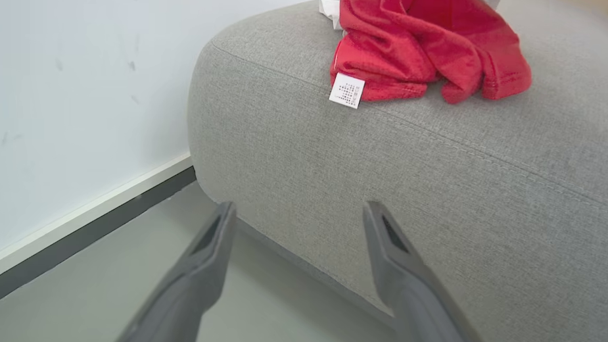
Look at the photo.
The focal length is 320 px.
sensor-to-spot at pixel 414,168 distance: 28cm.
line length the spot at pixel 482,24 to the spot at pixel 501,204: 16cm.
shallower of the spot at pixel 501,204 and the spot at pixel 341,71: The spot at pixel 501,204.
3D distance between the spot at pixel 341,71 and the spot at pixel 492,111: 13cm.
